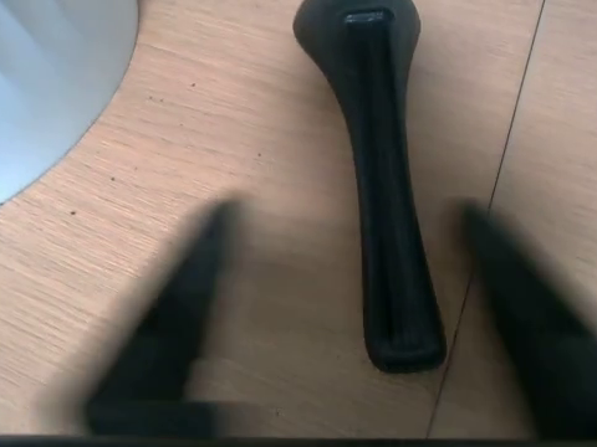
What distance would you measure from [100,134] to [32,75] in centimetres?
3.2

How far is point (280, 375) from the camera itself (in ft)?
0.41

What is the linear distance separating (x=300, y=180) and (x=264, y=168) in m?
0.01

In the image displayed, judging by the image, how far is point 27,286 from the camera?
142 mm

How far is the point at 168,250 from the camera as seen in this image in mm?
142

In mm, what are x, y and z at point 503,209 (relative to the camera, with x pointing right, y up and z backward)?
(69, 5, -132)

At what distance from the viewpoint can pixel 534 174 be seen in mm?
133

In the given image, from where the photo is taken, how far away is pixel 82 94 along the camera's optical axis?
0.498ft

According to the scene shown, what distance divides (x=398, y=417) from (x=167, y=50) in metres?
0.16

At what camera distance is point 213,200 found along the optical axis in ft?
0.48

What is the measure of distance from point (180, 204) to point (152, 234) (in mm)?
15

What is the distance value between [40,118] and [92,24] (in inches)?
1.54

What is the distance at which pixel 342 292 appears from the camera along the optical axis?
13.3 centimetres

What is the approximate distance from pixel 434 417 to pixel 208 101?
0.14 metres

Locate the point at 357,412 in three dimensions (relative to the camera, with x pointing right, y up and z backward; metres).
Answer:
(0.017, -0.056, -0.119)

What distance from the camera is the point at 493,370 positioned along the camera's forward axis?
11.9 centimetres

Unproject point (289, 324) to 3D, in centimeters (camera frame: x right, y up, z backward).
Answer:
(-0.3, -3.3, -13.1)

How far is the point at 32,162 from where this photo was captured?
148 millimetres
